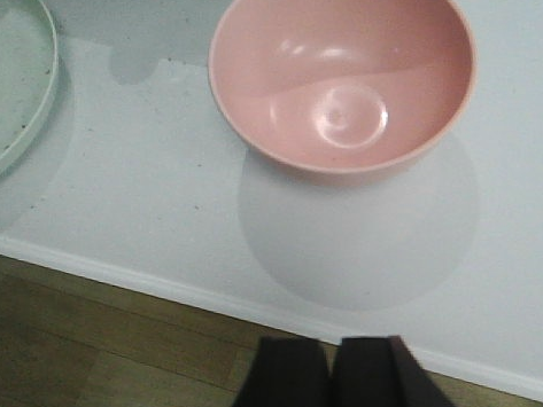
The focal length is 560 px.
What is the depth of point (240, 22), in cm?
30.8
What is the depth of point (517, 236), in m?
0.306
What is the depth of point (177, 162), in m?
0.331
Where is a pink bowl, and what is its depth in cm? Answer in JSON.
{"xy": [342, 63], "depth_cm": 35.1}
